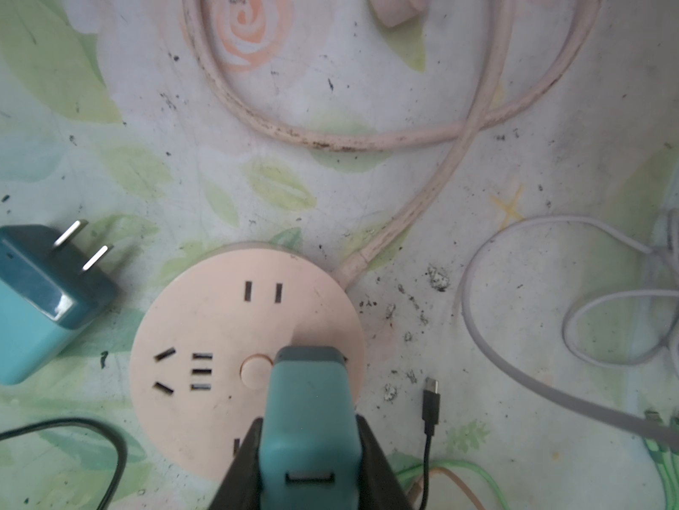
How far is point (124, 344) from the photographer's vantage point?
0.125 metres

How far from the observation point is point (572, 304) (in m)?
0.213

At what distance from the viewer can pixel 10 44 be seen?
0.339 ft

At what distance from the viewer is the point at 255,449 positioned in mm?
73

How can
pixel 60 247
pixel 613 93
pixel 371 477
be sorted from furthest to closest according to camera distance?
pixel 613 93, pixel 60 247, pixel 371 477

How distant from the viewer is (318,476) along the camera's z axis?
67 millimetres

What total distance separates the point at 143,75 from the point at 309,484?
0.157 m

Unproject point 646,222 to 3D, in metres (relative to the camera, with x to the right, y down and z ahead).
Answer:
(0.211, -0.021, 0.225)

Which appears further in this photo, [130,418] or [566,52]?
[566,52]

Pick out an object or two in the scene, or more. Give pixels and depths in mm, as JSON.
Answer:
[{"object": "teal plug", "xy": [309, 398], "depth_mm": 79}, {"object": "round pink socket", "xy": [218, 322], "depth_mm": 108}]

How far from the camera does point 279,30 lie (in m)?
0.136

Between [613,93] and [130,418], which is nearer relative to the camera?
[130,418]

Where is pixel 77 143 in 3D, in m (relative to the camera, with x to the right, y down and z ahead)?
(-0.113, -0.045, 0.113)

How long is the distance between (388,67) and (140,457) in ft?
0.743

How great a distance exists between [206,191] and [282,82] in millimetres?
61

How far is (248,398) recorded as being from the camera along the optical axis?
0.371 feet

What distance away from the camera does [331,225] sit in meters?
0.152

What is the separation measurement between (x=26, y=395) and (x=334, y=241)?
0.530 ft
